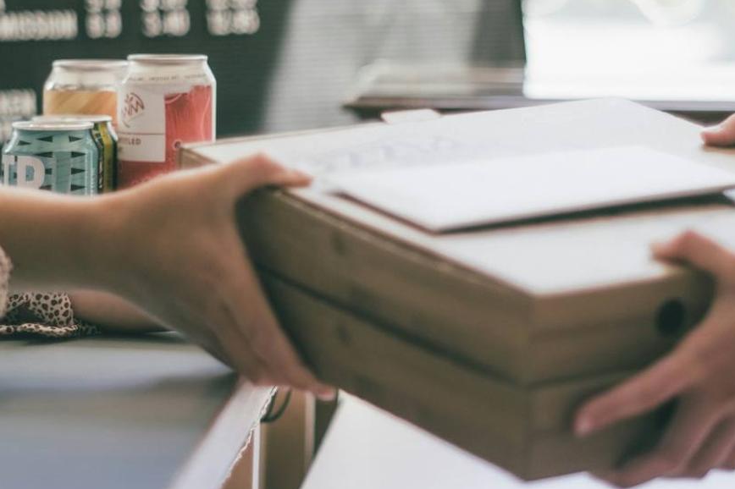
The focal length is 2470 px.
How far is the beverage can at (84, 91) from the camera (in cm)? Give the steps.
Edge pixels: (42, 90), (119, 90)
Physical size ≈ 5.5 cm
Apparent size = 119 - 42 = 77 px
Distance from the camera = focal length * physical size / apparent size = 2470 * 5.5 / 77 = 176.4 cm
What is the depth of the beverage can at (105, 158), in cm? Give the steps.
Edge pixels: (44, 115), (112, 191)
Physical size ≈ 7.0 cm
Apparent size = sqrt((112 - 44)^2 + (191 - 115)^2) = 102 px
Distance from the camera = focal length * physical size / apparent size = 2470 * 7.0 / 102 = 169.5 cm
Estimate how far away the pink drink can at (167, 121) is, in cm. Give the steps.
Edge pixels: (139, 53), (139, 183)
Physical size ≈ 8.8 cm
Apparent size = 183 - 53 = 130 px
Distance from the camera = focal length * physical size / apparent size = 2470 * 8.8 / 130 = 167.2 cm
